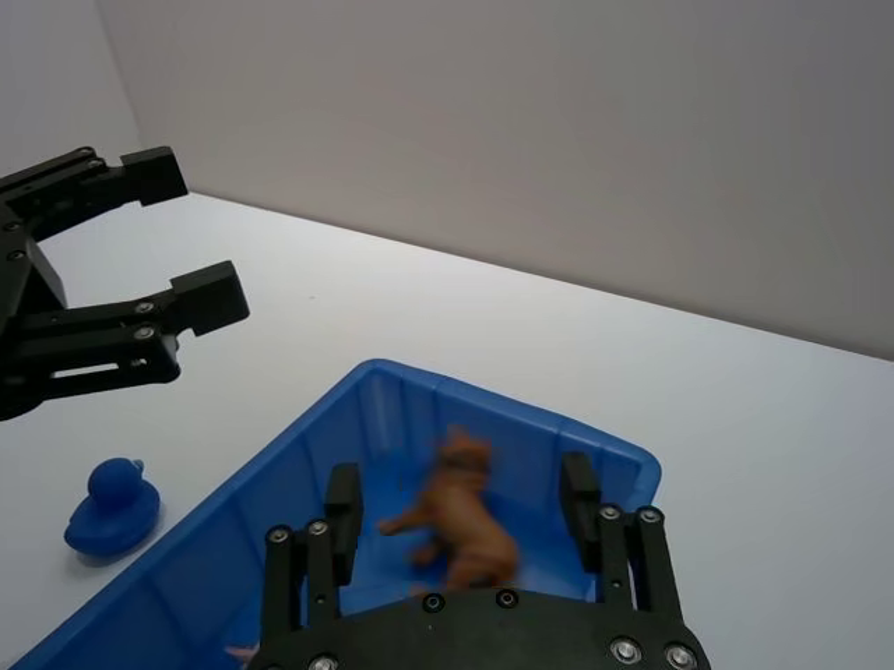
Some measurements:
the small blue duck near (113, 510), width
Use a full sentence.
Width-wise, the small blue duck near (113, 510) comes in at 4.3 centimeters.
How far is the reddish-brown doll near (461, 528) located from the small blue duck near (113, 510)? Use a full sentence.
Taking depth into account, the reddish-brown doll near (461, 528) and the small blue duck near (113, 510) are 20.0 centimeters apart.
